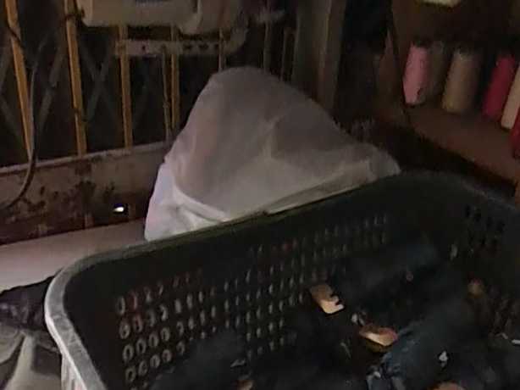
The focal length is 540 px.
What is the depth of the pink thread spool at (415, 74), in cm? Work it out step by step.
Endpoints: (418, 45), (410, 104)
True span ≈ 10.4 cm
Apparent span = √((418 − 410)² + (104 − 45)²) = 60 px
Depth = focal length × true span / apparent span = 540 × 10.4 / 60 = 93.6 cm
